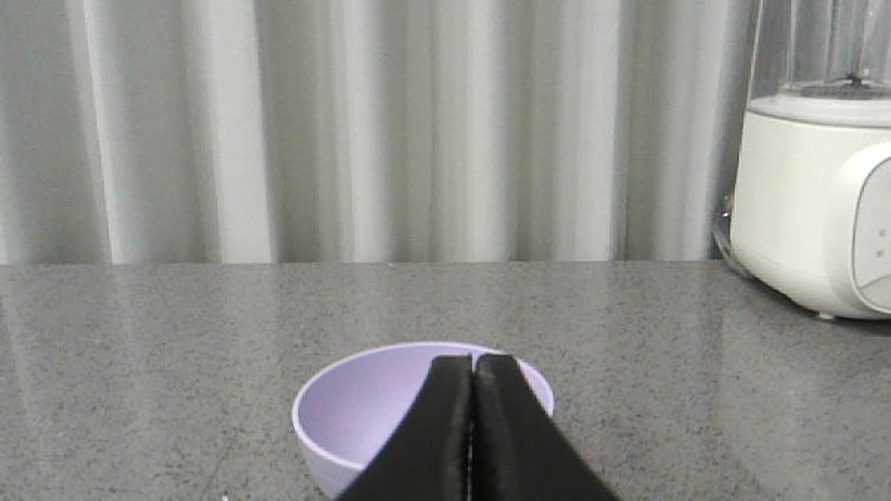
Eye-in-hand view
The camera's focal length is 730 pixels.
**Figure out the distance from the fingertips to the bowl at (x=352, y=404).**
0.311 m

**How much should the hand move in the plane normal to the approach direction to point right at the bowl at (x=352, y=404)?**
left by 0.068 m / down by 0.173 m

